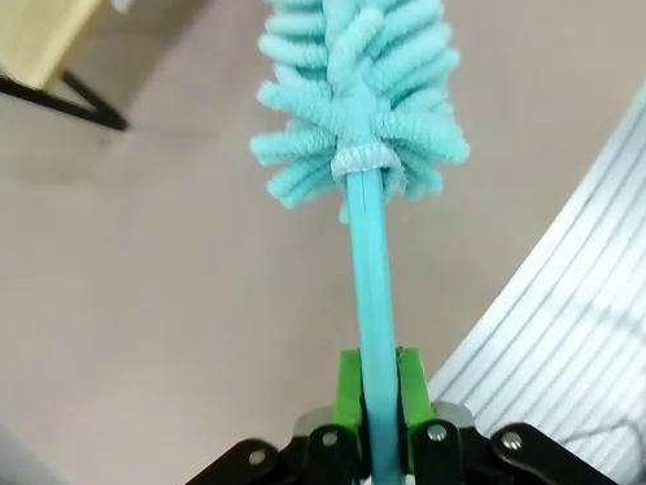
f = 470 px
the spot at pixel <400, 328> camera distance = 17.4 inches
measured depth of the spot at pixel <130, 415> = 18.2 inches
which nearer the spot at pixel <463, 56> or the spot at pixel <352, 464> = the spot at pixel <352, 464>
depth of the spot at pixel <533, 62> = 16.3 inches
